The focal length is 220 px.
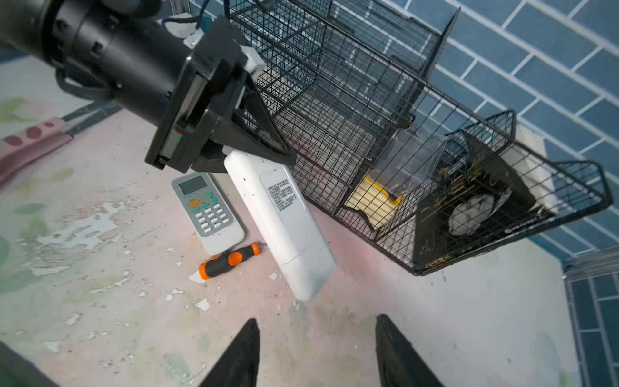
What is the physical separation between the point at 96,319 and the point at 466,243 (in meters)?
0.467

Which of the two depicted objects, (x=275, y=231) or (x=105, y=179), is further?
(x=105, y=179)

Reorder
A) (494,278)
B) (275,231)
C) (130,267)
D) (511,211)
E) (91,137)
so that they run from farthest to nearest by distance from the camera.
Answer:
1. (494,278)
2. (91,137)
3. (130,267)
4. (511,211)
5. (275,231)

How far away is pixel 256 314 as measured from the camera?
0.964ft

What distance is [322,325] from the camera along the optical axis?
1.019ft

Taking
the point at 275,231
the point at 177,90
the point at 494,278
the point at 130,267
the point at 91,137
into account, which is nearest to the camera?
the point at 177,90

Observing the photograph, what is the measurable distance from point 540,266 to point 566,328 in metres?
0.117

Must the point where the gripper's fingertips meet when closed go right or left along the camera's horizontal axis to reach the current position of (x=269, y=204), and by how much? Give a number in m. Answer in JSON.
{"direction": "left", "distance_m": 0.034}

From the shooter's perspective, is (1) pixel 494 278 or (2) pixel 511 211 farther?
(1) pixel 494 278

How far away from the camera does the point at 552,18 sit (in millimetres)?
321

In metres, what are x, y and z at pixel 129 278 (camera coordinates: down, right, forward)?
(0.089, -0.234, 0.275)

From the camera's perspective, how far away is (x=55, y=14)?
0.340ft

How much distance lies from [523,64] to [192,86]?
507 mm

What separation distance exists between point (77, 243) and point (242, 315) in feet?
0.744

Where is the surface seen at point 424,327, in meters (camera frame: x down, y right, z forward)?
(0.188, 0.175, 0.351)

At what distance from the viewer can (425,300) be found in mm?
373

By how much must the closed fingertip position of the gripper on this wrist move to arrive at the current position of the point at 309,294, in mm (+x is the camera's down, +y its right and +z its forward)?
(20, -4, 84)

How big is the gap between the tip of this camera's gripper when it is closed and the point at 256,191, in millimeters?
102

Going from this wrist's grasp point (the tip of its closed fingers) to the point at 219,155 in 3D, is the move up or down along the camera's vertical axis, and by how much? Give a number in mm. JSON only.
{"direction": "up", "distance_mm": 83}

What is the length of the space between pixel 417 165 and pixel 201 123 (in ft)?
0.936

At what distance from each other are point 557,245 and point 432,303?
0.424 meters

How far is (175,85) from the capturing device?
12.5 centimetres

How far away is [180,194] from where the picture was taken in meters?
0.326

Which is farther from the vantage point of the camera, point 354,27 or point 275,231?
point 354,27

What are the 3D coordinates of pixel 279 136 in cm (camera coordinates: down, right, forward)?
(-5.3, -3.1, 18.8)

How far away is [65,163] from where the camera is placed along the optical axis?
31.9cm

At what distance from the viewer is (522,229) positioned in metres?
0.245
